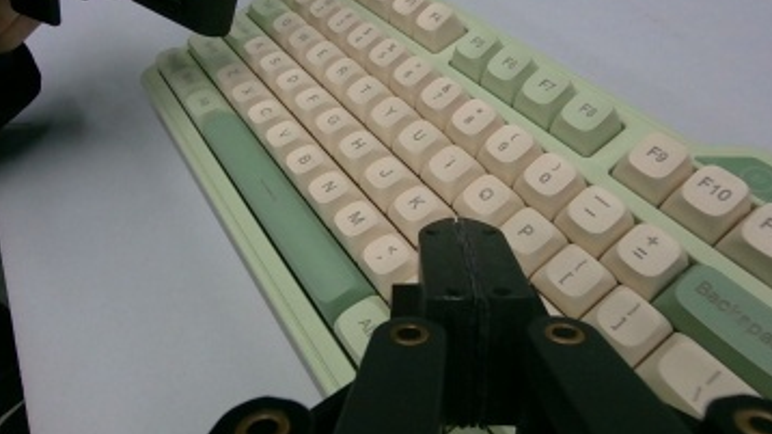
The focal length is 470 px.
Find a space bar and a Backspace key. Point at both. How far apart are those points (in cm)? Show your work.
Space bar: at (272, 212), depth ≈ 17.0 cm
Backspace key: at (751, 329), depth ≈ 11.4 cm
Offset across the image ≈ 13.8 cm
Depth offset = 17.0 - 11.4 = 5.6 cm
Distance = √(offset across the image² + depth offset²) = √(13.8² + 5.6²) = 14.9 cm
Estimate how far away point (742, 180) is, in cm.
14.3
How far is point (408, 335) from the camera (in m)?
0.071
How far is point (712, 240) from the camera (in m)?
0.134
